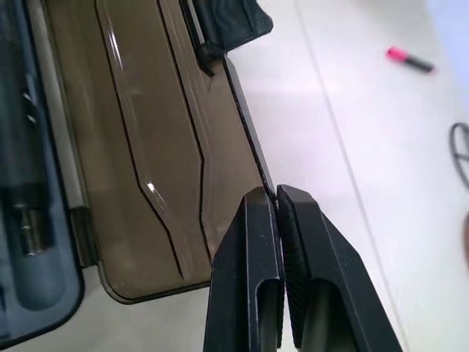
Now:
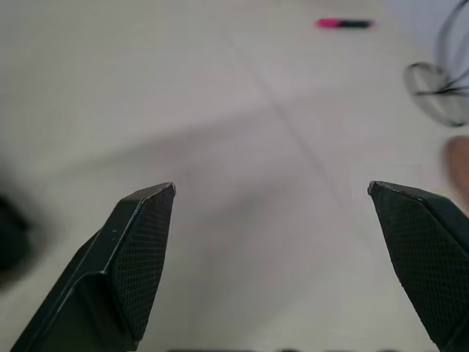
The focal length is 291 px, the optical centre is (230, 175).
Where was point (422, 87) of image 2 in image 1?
[460, 150]
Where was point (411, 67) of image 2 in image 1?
[454, 126]
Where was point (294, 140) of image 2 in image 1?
[346, 169]
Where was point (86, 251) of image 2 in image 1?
on the gripper
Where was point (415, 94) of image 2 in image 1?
[453, 155]
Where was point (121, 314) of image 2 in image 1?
on the gripper
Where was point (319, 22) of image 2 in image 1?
[390, 52]
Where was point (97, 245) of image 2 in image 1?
on the gripper
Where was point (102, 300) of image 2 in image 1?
on the gripper
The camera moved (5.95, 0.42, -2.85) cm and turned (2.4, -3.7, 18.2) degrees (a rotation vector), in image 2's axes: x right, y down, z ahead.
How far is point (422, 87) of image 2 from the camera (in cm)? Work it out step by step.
Same point in image 1: (460, 150)
Lens distortion: small
With the camera's turn undone = (460, 150) rotated by (-2.4, 3.7, -18.2) degrees = (471, 84)
Disparity in x = 471 - 422 = 49 px
Pixels from centre = 471 - 230 = 241 px
Depth = (focal length · move right - pixels from centre · move ahead) / disparity = (291 · 5.95 - 241 · (-2.85)) / 49 = (1731.45 - (-686.85)) / 49 = 2418.3 / 49 = 49.4 cm
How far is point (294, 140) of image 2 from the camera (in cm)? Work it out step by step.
Same point in image 1: (346, 169)
Lens distortion: small
With the camera's turn undone = (346, 169) rotated by (-2.4, 3.7, -18.2) degrees = (362, 141)
Disparity in x = 362 - 294 = 68 px
Pixels from centre = 362 - 230 = 132 px
Depth = (focal length · move right - pixels from centre · move ahead) / disparity = (291 · 5.95 - 132 · (-2.85)) / 68 = (1731.45 - (-376.2)) / 68 = 2107.65 / 68 = 31.0 cm
